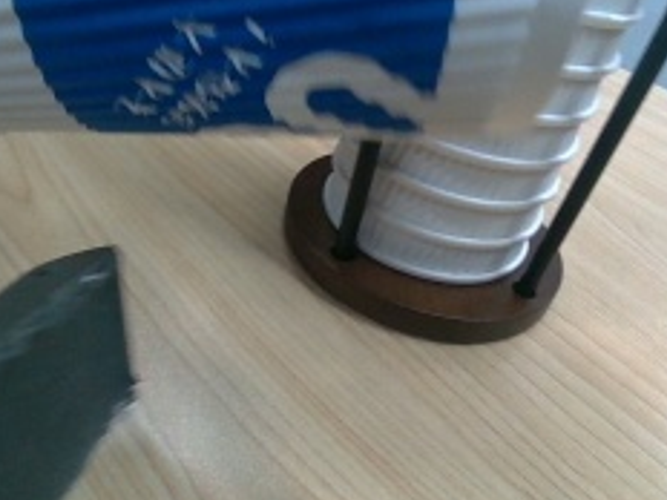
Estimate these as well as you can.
Estimate the true distance between point <277, 10> and the cup at pixel <191, 7>. Round it.
1 centimetre
Say which is nearer to the lens: point <277, 10> or point <185, 340>.
point <277, 10>
From point <438, 386>, how far is point <622, 127>? Round it.
9 centimetres
